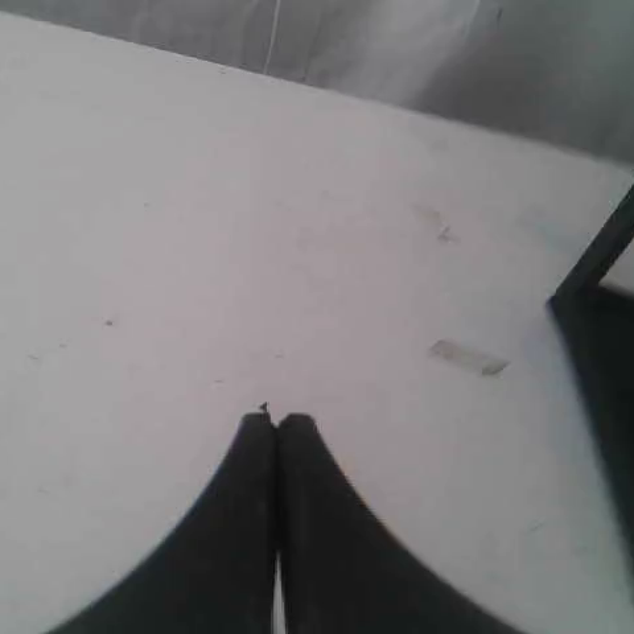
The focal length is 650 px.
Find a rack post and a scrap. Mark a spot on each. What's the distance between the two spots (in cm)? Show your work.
Rack post: pixel (628, 218), depth ≈ 42.6 cm
Scrap: pixel (469, 358), depth ≈ 41.8 cm
Difference in the image plane ≈ 13.8 cm
Depth difference = 42.6 − 41.8 = 0.8 cm
Total distance = √(difference in the image plane² + depth difference²) = √(13.8² + 0.8²) = 13.8 cm
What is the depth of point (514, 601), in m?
0.288
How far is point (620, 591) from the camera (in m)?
0.312
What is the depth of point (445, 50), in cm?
74.5
